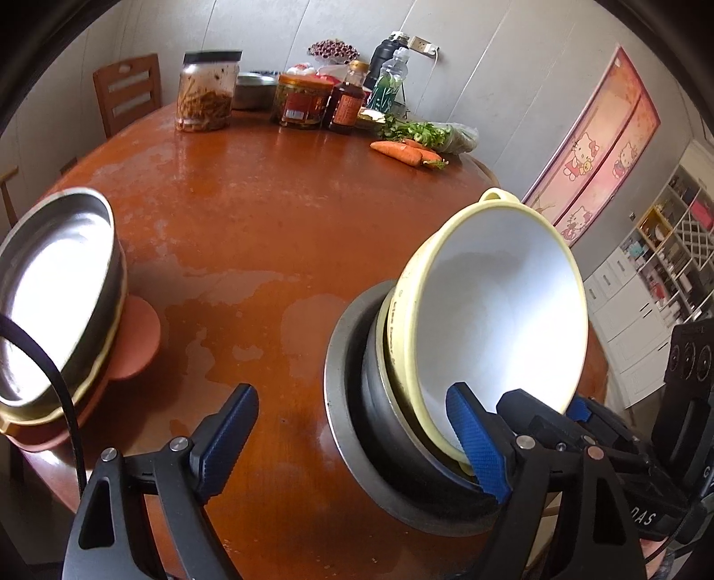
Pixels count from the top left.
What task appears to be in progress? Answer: Stacking or unstacking bowls
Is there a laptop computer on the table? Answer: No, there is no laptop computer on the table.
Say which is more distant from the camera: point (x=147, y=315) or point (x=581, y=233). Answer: Point (x=581, y=233).
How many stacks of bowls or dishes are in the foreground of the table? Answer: There are two stacks in the foreground of the table.
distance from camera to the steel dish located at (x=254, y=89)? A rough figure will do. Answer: 0.37 metres.
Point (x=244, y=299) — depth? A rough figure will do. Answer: 0.17 metres.
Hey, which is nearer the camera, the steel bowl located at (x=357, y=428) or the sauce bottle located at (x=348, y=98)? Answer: The steel bowl.
